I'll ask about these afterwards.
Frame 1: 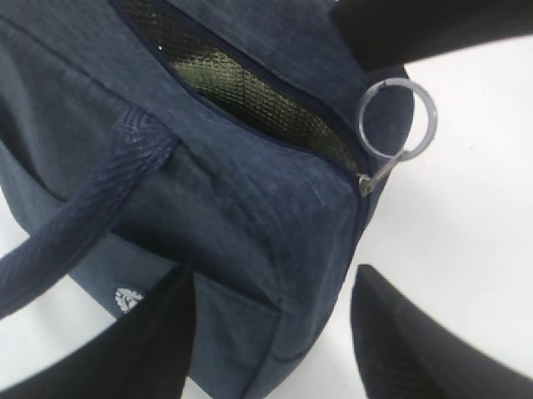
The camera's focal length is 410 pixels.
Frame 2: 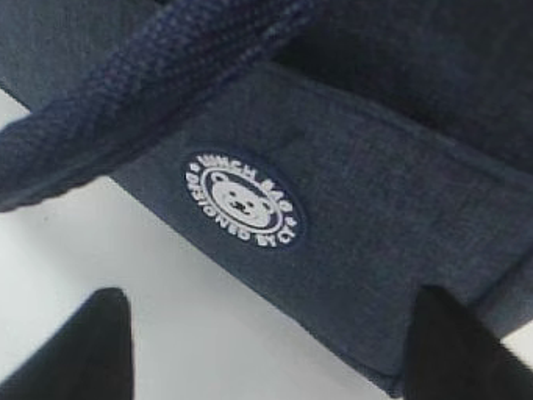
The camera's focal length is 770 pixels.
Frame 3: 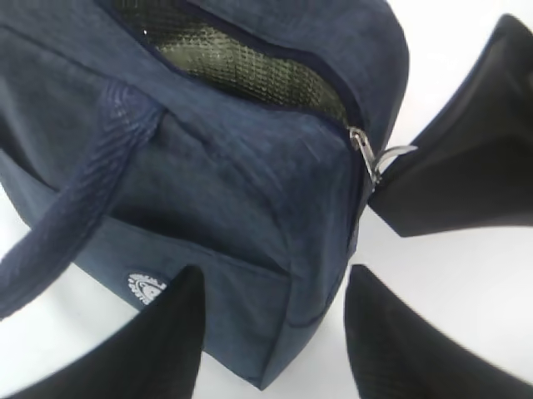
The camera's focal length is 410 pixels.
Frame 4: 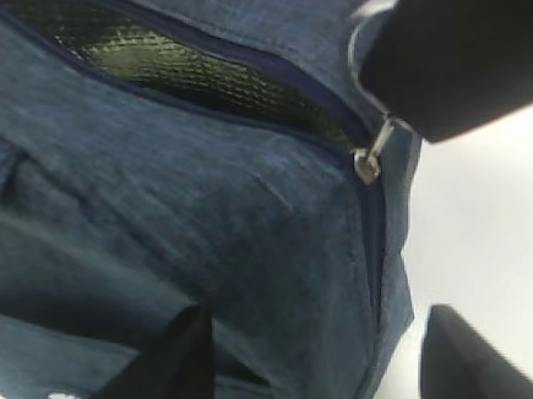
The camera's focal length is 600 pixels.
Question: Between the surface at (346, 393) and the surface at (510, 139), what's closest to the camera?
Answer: The surface at (346, 393), by the look of it.

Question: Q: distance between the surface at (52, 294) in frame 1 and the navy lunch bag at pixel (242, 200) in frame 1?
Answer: Around 0.216 m.

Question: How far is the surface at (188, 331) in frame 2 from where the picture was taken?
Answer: Depth: 0.251 m.

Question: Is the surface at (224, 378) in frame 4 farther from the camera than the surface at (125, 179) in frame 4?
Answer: Yes.

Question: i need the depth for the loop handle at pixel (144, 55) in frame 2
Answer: Around 0.104 m.

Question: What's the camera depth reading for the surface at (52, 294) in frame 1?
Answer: 0.268 m.

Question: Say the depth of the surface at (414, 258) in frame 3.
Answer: Roughly 0.285 m.

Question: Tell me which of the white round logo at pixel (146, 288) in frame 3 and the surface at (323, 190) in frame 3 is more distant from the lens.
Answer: Farther: the white round logo at pixel (146, 288) in frame 3

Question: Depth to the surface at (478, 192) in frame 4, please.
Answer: Depth: 0.311 m.

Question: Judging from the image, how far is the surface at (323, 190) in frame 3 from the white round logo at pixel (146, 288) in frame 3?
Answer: The distance is about 0.117 m.

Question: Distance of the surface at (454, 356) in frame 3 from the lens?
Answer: About 0.073 m.

